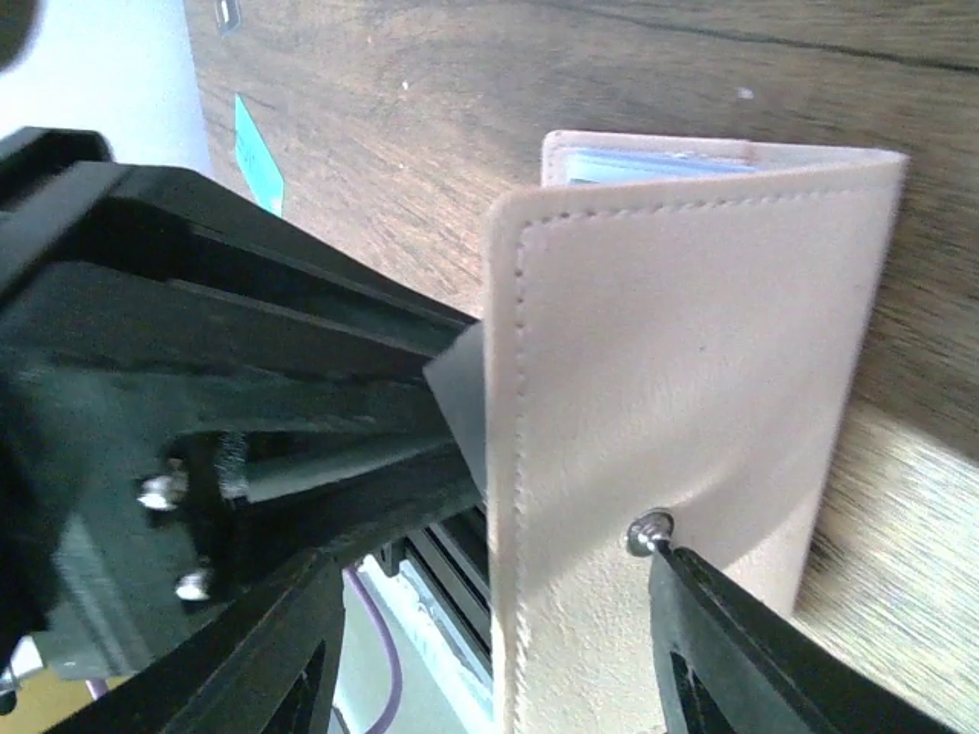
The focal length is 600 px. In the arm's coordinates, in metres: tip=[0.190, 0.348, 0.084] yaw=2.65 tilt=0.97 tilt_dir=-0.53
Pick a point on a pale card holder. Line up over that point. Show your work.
Pale card holder: at (681, 286)
Where the gripper would land: (761, 451)
Error right in the picture ≈ 0.012 m (measured parallel to the ground, though from here the point appears left of the landing spot)
Error up in the picture ≈ 0.048 m
Picture right, in the arm's axes = (cos(yaw), sin(yaw)) = (cos(2.65), sin(2.65)) = (-0.882, 0.472)
Picture up, in the arm's axes = (-sin(yaw), cos(yaw)) = (-0.472, -0.882)
Move = error right × picture right + error up × picture up = 0.012 × (-0.882, 0.472) + 0.048 × (-0.472, -0.882) = (-0.033, -0.037) m
Goal = tip + move = (0.190, 0.348) + (-0.033, -0.037) = (0.157, 0.311) m
Length of the move = √((-0.033)² + (-0.037)²) = 0.050 m
Lined up already (within 0.02 m)? 0.050 ≥ 0.02, so no
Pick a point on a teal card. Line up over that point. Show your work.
Teal card: at (260, 168)
Where the gripper would land: (761, 451)
Error right in the picture ≈ -0.360 m
Error up in the picture ≈ 0.035 m
Picture right, in the arm's axes = (cos(yaw), sin(yaw)) = (cos(2.65), sin(2.65)) = (-0.882, 0.472)
Picture up, in the arm's axes = (-sin(yaw), cos(yaw)) = (-0.472, -0.882)
Move = error right × picture right + error up × picture up = -0.360 × (-0.882, 0.472) + 0.035 × (-0.472, -0.882) = (0.301, -0.201) m
Goal = tip + move = (0.190, 0.348) + (0.301, -0.201) = (0.491, 0.147) m
Length of the move = √(0.301² + (-0.201)²) = 0.362 m
Lined up already (within 0.02 m)? 0.362 ≥ 0.02, so no
